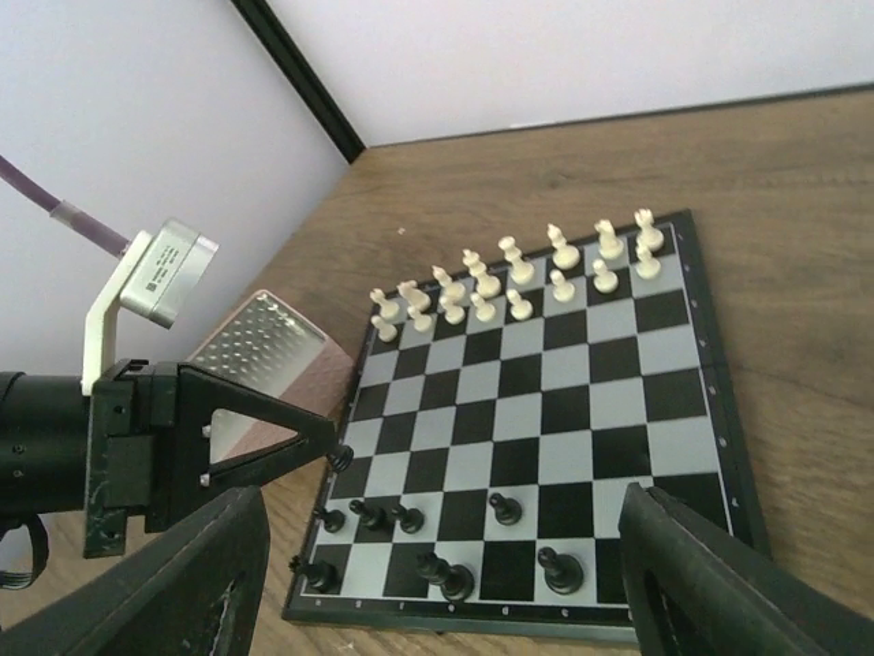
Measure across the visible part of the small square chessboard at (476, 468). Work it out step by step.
Real size ~ 27.8 cm
Endpoints: (318, 506), (735, 407)
Size in the image = sqrt((735 - 318)**2 + (506 - 407)**2) = 429 px
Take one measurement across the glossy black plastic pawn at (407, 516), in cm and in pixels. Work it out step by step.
Real size ~ 2.1 cm
Endpoints: (396, 505), (420, 529)
Size in the image = sqrt((420 - 396)**2 + (529 - 505)**2) = 34 px
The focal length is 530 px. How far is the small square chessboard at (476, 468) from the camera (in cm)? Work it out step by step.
Distance from the camera = focal length * real size / size in the image = 530 * 27.8 / 429 = 34.3 cm
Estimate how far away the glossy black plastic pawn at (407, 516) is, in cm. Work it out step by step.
Distance from the camera = focal length * real size / size in the image = 530 * 2.1 / 34 = 32.7 cm
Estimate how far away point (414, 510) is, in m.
0.334
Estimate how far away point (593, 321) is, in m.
0.363
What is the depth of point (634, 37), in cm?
48.6
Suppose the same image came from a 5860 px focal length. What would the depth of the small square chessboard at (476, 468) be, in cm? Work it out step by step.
Distance from the camera = focal length * real size / size in the image = 5860 * 27.8 / 429 = 379.7 cm
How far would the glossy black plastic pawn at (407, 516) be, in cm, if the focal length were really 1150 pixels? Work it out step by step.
Distance from the camera = focal length * real size / size in the image = 1150 * 2.1 / 34 = 71.0 cm
